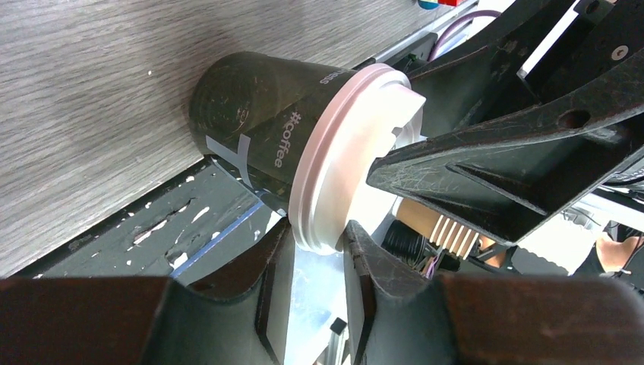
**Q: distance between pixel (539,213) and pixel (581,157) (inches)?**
1.1 in.

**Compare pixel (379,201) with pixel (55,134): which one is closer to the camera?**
Pixel (55,134).

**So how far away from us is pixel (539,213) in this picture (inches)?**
5.6 in.

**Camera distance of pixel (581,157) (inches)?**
5.1 in.

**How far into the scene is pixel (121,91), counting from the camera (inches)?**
5.5 in.

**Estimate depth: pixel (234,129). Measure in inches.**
5.6 in.

